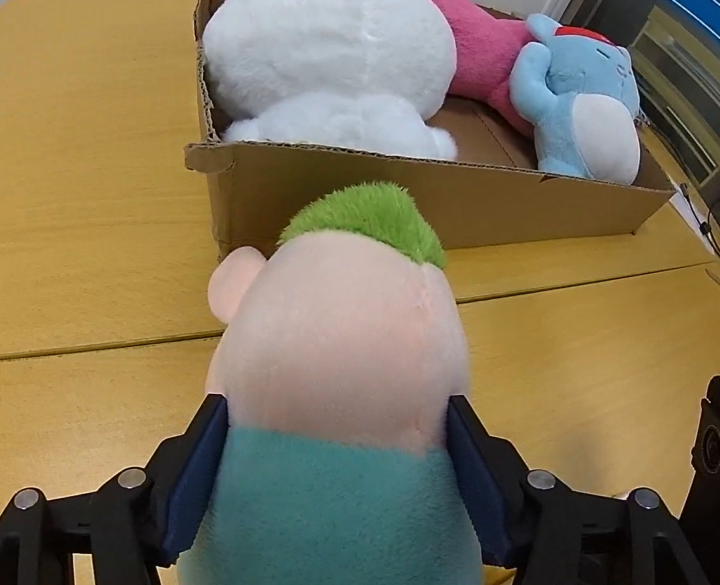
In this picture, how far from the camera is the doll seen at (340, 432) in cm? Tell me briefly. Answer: The depth is 9.5 cm.
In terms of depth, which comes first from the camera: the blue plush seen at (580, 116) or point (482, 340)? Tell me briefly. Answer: Point (482, 340) is nearer the lens.
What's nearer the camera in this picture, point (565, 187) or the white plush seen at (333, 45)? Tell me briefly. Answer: The white plush seen at (333, 45) sits closer.
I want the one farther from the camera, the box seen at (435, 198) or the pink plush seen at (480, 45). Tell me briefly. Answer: That's the pink plush.
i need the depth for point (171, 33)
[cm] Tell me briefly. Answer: That's 31.4 cm.
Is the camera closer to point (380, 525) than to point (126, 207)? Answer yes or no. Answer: Yes
